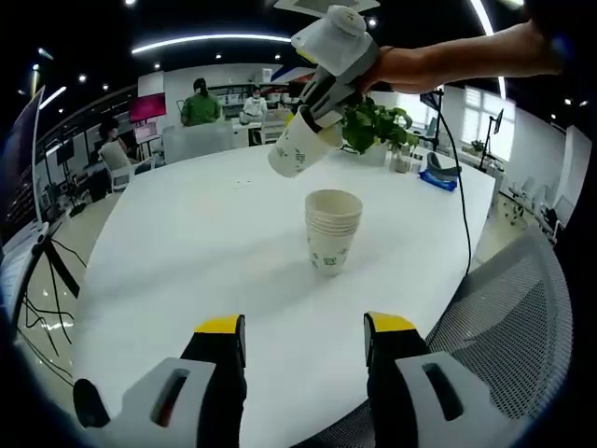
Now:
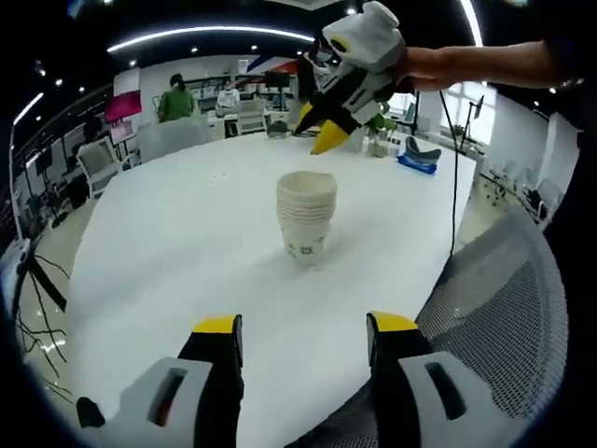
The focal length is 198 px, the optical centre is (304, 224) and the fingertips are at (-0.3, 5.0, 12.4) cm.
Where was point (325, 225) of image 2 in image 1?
[349, 238]
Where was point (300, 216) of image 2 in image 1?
[325, 228]
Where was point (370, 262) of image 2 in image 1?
[390, 276]
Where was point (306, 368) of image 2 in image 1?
[316, 373]
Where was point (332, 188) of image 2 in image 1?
[358, 205]
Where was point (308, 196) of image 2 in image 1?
[334, 211]
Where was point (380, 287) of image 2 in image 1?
[398, 299]
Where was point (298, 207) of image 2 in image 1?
[325, 220]
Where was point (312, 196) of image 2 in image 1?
[338, 211]
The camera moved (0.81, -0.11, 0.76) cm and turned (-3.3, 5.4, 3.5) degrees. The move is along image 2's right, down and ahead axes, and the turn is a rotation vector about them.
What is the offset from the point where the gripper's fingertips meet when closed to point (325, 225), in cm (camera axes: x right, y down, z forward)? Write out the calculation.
Same point in image 1: (349, 238)
Lens distortion: small
With the camera's turn undone = (349, 238) rotated by (3.3, -5.4, -3.5) degrees = (330, 224)
Shift in x = 330 − 325 = 5 px, too small to triangulate
Depth ≈ 24.5 cm
Right of the camera = (x − centre x) × depth ÷ focal length = (325 − 304) × 24.5 ÷ 198 = 2.6 cm
Down from the camera = (y − centre y) × depth ÷ focal length = (225 − 224) × 24.5 ÷ 198 = 0.1 cm
Offset = (right, down, depth) − fingertips = (2.6, 0.1, 24.5) − (-0.3, 5.0, 12.4) = (2.9, -4.9, 12.1) cm
Between the fingers? no
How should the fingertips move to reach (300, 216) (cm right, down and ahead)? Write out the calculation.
Same point in image 1: (325, 228)
Lens distortion: small
With the camera's turn undone = (325, 228) rotated by (3.3, -5.4, -3.5) degrees = (306, 216)
Shift in x = 306 − 300 = 6 px, too small to triangulate
Depth ≈ 22.8 cm
Right of the camera = (x − centre x) × depth ÷ focal length = (300 − 304) × 22.8 ÷ 198 = -0.5 cm
Down from the camera = (y − centre y) × depth ÷ focal length = (216 − 224) × 22.8 ÷ 198 = -0.9 cm
Offset = (right, down, depth) − fingertips = (-0.5, -0.9, 22.8) − (-0.3, 5.0, 12.4) = (-0.2, -5.9, 10.4) cm
Between the fingers? no
